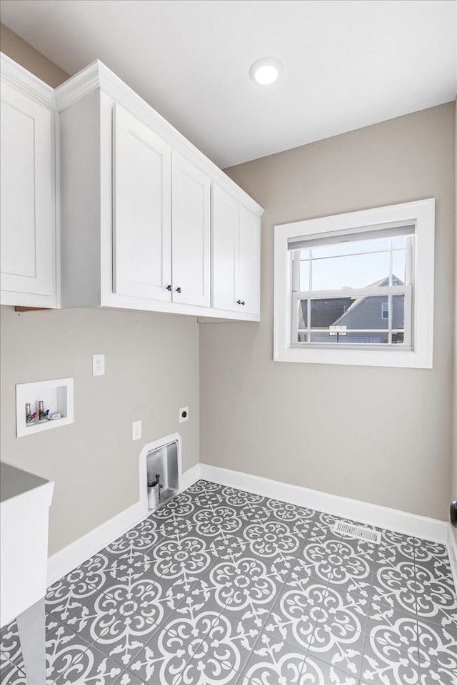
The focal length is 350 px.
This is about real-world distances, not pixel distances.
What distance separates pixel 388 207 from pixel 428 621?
214 cm

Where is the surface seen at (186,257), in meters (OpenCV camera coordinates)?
(-0.22, -0.45, 1.83)

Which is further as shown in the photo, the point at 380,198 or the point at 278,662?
the point at 380,198

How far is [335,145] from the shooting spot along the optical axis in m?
2.30

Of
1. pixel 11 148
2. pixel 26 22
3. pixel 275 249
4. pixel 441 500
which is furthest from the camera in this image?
pixel 275 249

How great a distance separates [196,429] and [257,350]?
2.75 feet

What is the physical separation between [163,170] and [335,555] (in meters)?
2.22

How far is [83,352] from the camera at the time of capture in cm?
183

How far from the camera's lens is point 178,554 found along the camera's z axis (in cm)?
191

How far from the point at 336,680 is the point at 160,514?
1344mm

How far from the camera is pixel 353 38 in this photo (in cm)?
157

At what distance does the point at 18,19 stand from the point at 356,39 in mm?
1473

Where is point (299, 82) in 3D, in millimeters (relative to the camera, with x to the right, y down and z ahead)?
(375, -1375, 1832)

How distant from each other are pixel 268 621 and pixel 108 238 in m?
1.74

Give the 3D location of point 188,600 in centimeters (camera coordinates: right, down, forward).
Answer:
(-19, 119, 160)

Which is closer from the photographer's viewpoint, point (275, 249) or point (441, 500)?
point (441, 500)

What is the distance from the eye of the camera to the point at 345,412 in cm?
231

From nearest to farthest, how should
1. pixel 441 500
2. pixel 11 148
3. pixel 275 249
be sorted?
pixel 11 148 → pixel 441 500 → pixel 275 249

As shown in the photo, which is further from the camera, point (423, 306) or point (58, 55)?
point (423, 306)

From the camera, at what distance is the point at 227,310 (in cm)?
219

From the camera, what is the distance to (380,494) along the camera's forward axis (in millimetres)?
2213

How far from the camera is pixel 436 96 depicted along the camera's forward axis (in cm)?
194

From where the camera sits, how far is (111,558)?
1.87 meters
